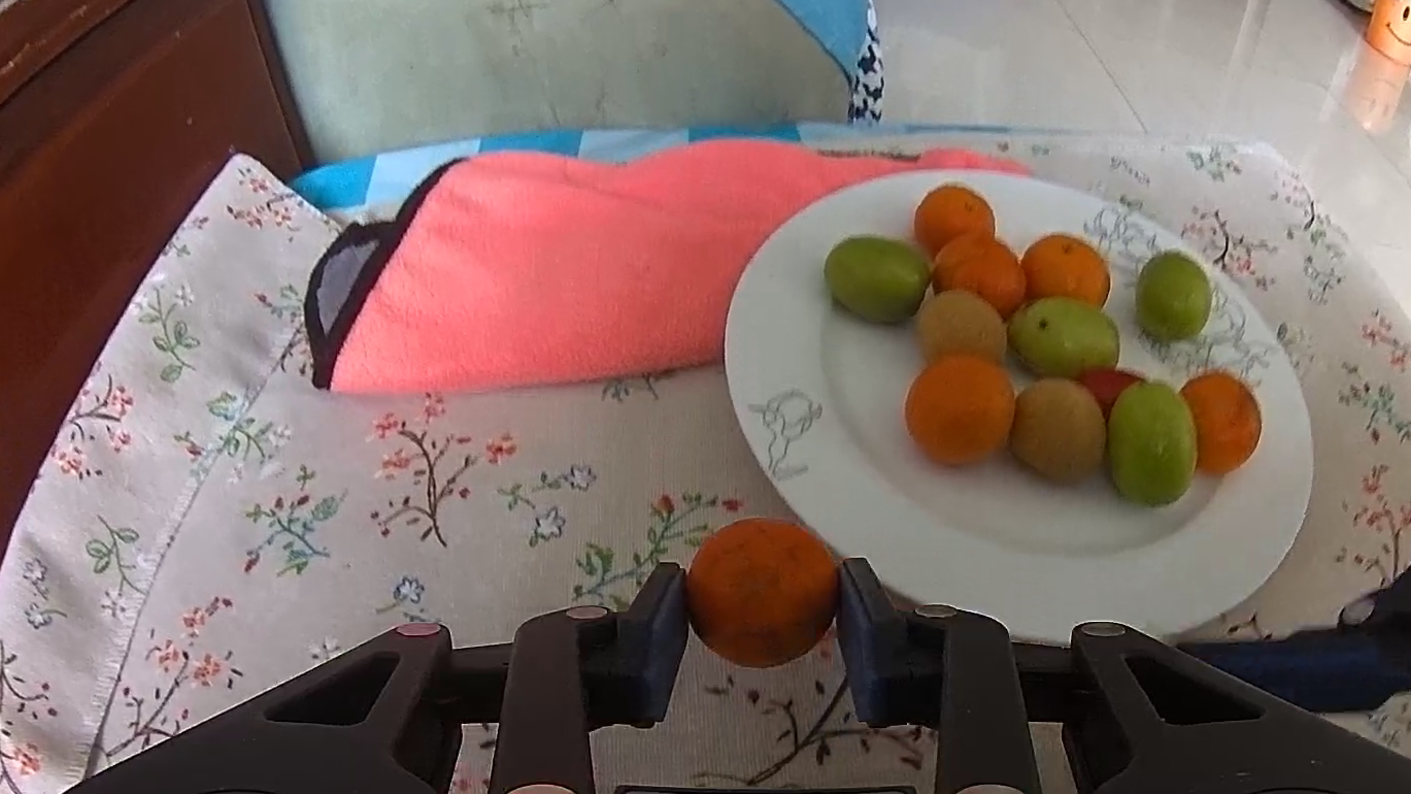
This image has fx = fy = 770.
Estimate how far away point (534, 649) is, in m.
0.091
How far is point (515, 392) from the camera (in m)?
0.250
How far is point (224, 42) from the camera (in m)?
0.280
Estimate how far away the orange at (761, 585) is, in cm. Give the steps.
Real size ~ 2.8 cm
Opposite edges: (761, 519), (761, 667)
Apparent size = 667 - 519 = 148 px
Depth = focal length * real size / apparent size = 770 * 2.8 / 148 = 14.6 cm
